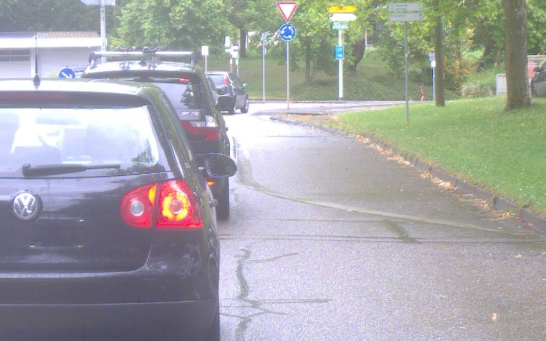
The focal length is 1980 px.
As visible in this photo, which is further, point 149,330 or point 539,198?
point 539,198

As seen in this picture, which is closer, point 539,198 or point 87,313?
point 87,313

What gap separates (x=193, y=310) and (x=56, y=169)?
0.93m

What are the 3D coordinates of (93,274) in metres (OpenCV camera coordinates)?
(-0.76, 0.44, 8.41)

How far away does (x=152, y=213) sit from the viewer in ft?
28.5

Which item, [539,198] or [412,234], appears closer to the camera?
[412,234]

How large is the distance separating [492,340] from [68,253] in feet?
12.6

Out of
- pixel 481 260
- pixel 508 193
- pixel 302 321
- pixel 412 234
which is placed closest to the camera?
pixel 302 321

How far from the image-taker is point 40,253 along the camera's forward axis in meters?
8.43

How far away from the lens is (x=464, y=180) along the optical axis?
92.6 ft

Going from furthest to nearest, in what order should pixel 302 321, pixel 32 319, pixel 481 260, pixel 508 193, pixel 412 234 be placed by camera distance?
1. pixel 508 193
2. pixel 412 234
3. pixel 481 260
4. pixel 302 321
5. pixel 32 319

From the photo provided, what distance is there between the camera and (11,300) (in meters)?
8.43

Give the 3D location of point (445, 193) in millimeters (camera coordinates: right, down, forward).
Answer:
(2268, 288, 26152)

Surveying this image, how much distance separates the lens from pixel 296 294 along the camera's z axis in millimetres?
13518

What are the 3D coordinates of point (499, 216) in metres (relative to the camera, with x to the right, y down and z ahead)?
(2.43, 0.49, 21.46)

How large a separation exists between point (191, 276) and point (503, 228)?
1151cm

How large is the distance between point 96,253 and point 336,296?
204 inches

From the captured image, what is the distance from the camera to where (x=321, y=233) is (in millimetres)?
18779

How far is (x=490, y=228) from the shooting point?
19.7m

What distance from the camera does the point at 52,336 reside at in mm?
8378

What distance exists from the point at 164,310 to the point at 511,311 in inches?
188

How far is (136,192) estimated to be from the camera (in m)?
8.44

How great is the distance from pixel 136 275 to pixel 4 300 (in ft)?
1.88
